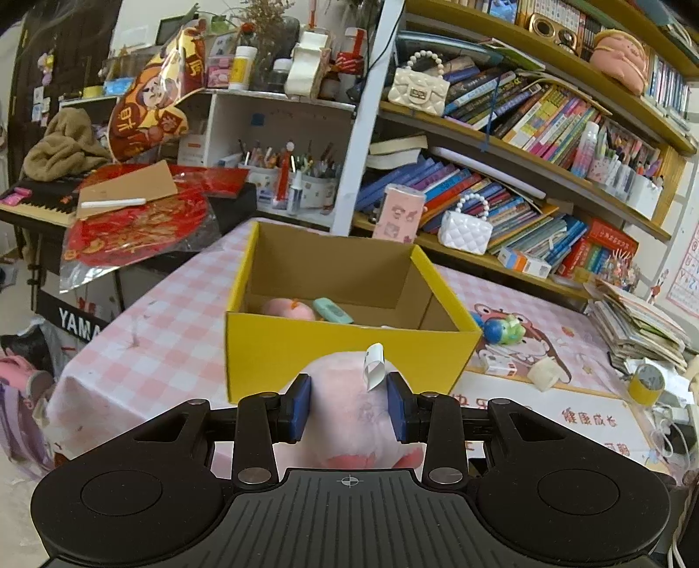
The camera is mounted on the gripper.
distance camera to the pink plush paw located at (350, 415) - 12 cm
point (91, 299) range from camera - 99 cm
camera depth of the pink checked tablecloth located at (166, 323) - 37 cm
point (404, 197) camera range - 59 cm
